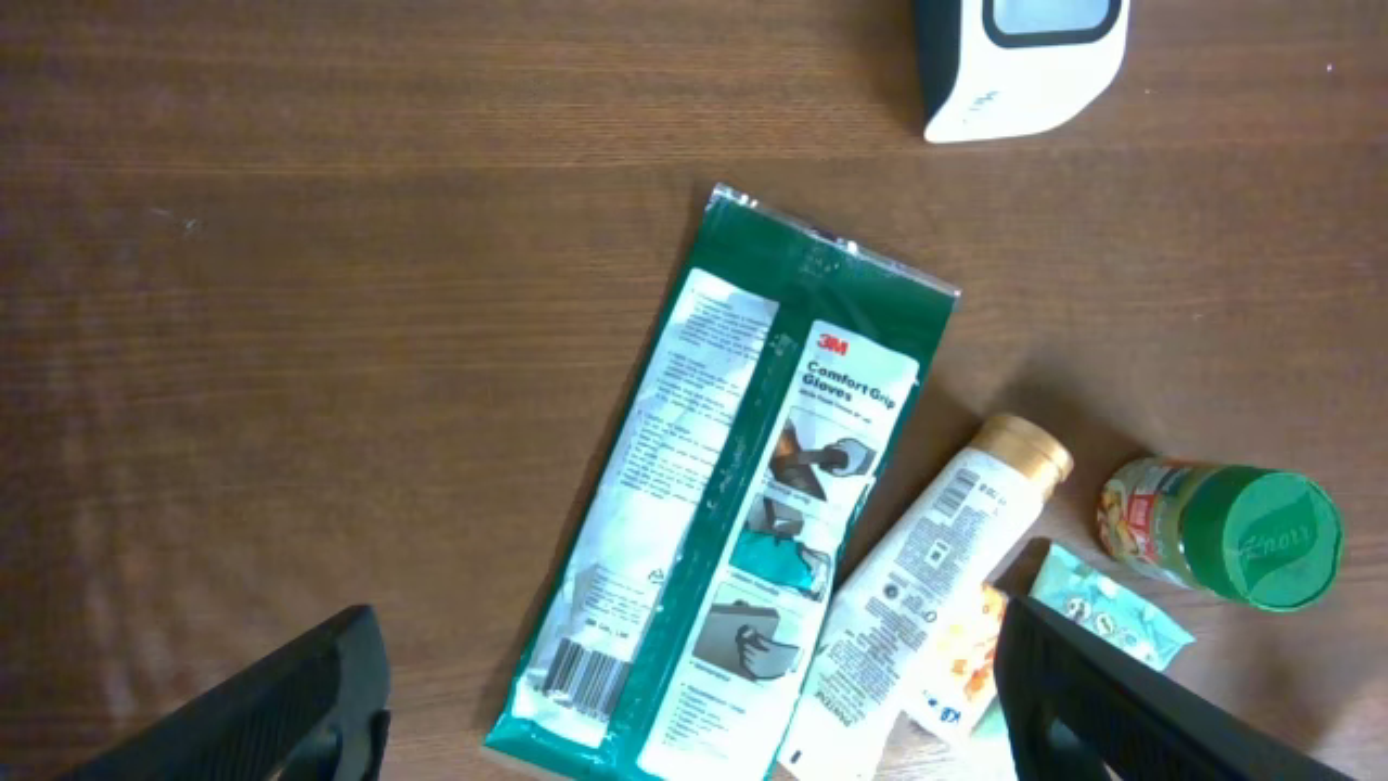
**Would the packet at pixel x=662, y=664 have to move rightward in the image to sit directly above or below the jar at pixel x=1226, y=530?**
yes

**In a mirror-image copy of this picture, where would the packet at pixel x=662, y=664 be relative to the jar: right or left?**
right

